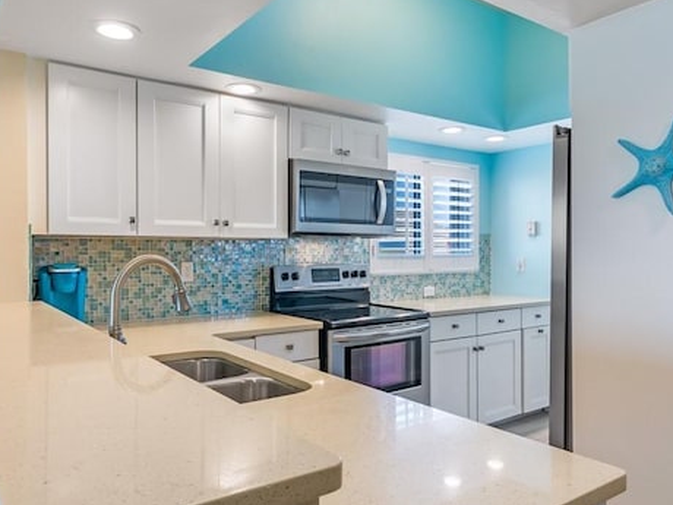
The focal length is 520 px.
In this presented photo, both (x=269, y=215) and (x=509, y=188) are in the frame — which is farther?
(x=509, y=188)

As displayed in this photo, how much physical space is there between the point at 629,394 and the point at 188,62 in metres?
2.29

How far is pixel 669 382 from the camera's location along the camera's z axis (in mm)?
1814

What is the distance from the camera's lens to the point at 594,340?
2.05m

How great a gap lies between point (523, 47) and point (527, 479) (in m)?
3.64

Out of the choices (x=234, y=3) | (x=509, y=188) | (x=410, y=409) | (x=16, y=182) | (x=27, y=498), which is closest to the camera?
(x=27, y=498)

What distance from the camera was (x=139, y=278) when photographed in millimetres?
2885

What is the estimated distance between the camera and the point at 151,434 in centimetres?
57

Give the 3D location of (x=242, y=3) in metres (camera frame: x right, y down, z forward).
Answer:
(-0.33, -0.87, 1.84)

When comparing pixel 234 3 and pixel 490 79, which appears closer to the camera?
pixel 234 3

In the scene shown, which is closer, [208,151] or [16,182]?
[16,182]

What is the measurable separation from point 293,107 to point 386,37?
0.82 m

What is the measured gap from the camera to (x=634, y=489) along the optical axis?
1890 mm

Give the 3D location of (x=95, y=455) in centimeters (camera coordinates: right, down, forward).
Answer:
(-24, 20, 51)

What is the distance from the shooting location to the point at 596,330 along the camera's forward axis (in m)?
2.05

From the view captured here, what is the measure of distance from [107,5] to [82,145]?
80 centimetres

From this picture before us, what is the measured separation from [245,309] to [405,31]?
82.2 inches

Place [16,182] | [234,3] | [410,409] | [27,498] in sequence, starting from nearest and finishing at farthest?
1. [27,498]
2. [410,409]
3. [234,3]
4. [16,182]

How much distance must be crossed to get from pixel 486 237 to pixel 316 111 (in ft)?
7.12

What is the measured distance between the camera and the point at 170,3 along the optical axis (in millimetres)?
1843

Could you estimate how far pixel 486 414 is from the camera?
3627 mm

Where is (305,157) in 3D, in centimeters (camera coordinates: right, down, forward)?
(-19, -57, 314)

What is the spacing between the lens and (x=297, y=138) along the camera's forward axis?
123 inches
